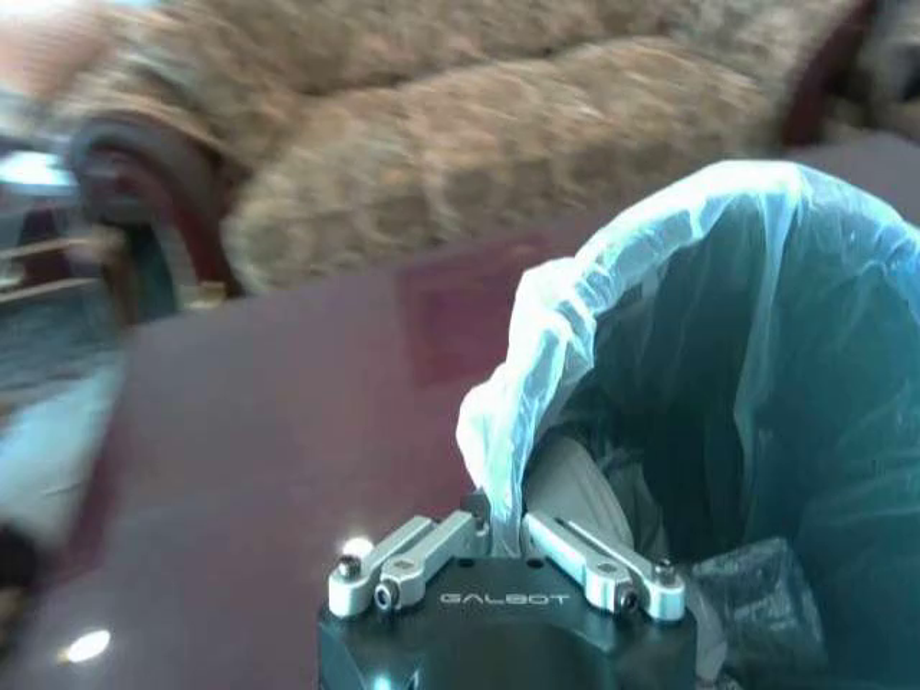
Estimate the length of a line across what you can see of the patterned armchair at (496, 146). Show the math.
Physical size ≈ 191.2 cm
Opposite edges: (71, 146), (778, 146)
Size in the image = 778 − 71 = 707 px
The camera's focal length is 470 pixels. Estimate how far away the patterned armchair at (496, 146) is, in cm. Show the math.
Distance from the camera = focal length × physical size ÷ size in the image = 470 × 191.2 ÷ 707 = 127.1 cm
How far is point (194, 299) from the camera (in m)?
1.273
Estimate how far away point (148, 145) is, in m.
1.099
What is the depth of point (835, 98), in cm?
149.7
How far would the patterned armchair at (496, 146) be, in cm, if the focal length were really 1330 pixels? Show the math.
Distance from the camera = focal length × physical size ÷ size in the image = 1330 × 191.2 ÷ 707 = 359.7 cm
